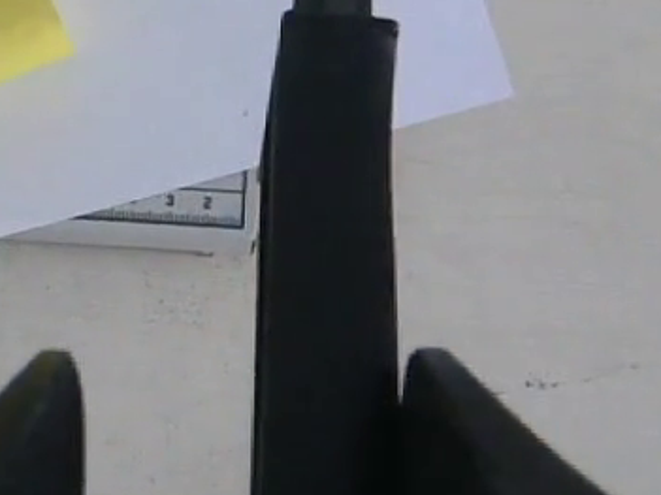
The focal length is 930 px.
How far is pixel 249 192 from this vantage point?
0.815 ft

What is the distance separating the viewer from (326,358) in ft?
0.403

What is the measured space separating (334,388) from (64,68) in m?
0.162

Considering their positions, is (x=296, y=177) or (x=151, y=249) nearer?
(x=296, y=177)

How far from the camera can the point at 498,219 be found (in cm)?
29.3

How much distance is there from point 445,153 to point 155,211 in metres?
0.099

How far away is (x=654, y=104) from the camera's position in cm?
30.3

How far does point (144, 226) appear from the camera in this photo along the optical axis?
0.804ft

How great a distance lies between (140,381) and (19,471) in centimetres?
19.2

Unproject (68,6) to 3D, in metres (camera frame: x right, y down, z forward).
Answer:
(-0.073, -0.067, 0.251)

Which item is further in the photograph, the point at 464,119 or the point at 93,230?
the point at 464,119

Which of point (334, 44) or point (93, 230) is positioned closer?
point (334, 44)

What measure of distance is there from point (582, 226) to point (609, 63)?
0.055m

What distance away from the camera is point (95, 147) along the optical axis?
0.246 m

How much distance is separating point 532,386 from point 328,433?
179mm

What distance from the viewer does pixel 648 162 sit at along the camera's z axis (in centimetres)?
30.0

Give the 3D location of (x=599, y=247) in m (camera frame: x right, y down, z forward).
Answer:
(0.082, -0.001, 0.294)

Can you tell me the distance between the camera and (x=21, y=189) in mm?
242

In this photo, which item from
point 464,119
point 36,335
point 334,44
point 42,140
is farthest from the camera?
point 464,119

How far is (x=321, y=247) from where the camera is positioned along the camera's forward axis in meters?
0.131

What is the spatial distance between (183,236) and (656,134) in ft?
0.503

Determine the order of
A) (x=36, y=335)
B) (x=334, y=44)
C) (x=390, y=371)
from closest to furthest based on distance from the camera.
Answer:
(x=390, y=371), (x=334, y=44), (x=36, y=335)

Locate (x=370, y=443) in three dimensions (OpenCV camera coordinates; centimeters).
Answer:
(0.5, 2.4, 11.8)
